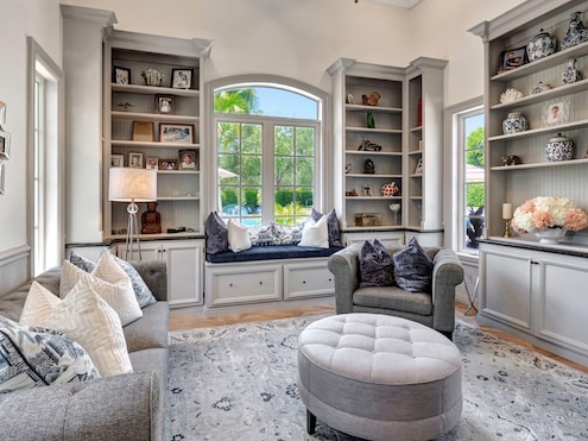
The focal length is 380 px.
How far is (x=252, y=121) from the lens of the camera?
4.68 meters

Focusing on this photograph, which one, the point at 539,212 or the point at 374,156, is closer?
the point at 539,212

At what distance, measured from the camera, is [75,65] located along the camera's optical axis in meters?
3.47

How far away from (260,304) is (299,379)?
2.22m

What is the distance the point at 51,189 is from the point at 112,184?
0.50 metres

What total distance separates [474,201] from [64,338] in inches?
172

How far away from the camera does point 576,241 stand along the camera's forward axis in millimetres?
3236

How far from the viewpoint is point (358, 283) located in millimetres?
3386

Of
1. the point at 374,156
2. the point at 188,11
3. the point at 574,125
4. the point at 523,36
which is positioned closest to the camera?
the point at 574,125

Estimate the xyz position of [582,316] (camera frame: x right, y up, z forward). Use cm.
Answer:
(211, -70, 285)

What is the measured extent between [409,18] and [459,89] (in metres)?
1.54

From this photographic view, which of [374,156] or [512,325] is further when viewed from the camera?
[374,156]

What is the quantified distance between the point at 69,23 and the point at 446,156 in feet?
13.8

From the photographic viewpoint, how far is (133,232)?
13.6 ft

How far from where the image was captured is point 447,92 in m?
4.66

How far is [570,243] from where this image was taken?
326cm

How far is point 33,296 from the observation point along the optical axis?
1.62 metres

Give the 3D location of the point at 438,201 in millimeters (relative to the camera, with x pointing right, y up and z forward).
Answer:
(1785, 237, 4752)

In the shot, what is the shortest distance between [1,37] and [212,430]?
2513 millimetres

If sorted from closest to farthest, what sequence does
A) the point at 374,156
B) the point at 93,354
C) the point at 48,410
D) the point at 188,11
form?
the point at 48,410 < the point at 93,354 < the point at 188,11 < the point at 374,156

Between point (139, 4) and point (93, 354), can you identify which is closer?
point (93, 354)

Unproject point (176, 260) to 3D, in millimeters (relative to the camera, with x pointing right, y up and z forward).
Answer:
(-1249, -426, 4064)

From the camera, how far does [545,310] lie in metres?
3.11
